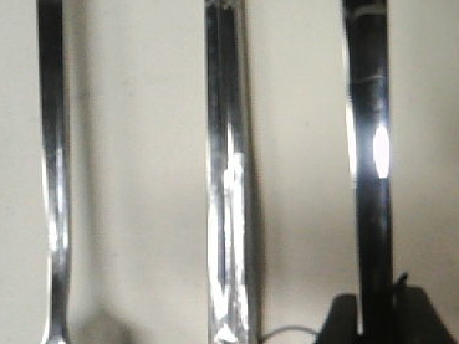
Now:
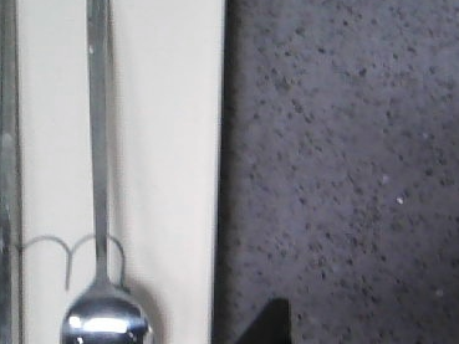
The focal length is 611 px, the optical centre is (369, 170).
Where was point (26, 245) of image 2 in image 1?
[267, 336]
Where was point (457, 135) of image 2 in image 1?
out of view
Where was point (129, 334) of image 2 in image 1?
out of view
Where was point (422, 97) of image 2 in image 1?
out of view
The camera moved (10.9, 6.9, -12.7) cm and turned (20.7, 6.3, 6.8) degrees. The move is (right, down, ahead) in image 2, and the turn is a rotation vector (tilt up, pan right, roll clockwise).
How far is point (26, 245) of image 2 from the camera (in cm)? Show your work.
Match in image 1: (267, 336)
Lens distortion: small
Corrected for the turn = (267, 336) rotated by (-20.7, -6.3, -6.8) degrees = (208, 640)
Parallax in y = 640 − 245 = 395 px
Pixels from centre = 640 − 170 = 470 px
Depth = (focal length × move down − pixels from centre × move ahead) ÷ parallax = (611 × 6.9 − 470 × (-12.7)) ÷ 395 = (4215.9 − (-5969)) ÷ 395 = 10184.9 ÷ 395 = 25.8 cm
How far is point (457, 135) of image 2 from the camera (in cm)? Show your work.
Match in image 1: out of view, so can't triangulate
Depth ≈ 27.4 cm
